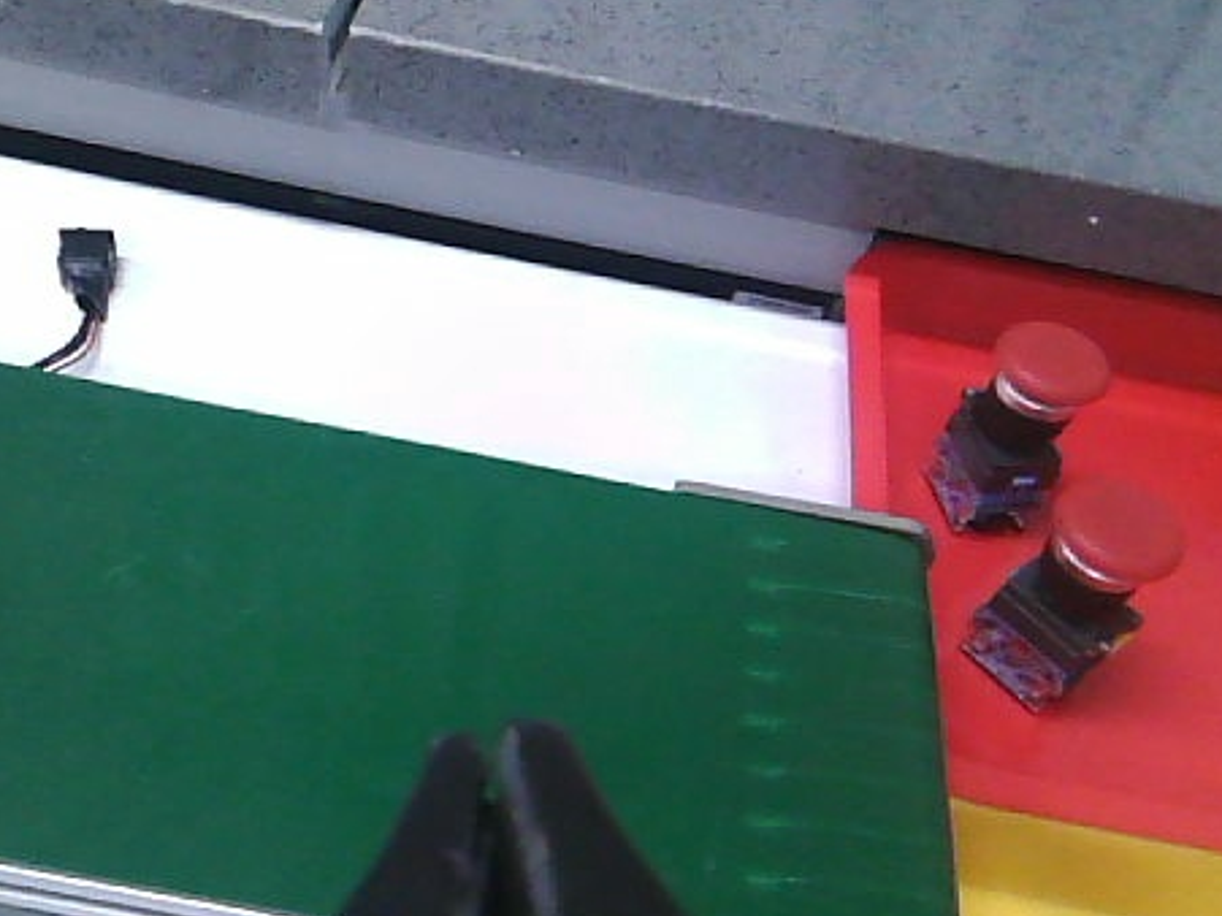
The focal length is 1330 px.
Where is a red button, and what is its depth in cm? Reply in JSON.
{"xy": [1114, 529], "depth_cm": 39.2}
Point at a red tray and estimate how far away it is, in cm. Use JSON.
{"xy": [1217, 733], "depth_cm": 43.8}
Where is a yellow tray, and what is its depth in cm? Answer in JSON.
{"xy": [1060, 895], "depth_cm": 39.1}
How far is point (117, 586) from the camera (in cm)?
35.3
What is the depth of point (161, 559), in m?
0.360
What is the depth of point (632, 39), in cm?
50.8
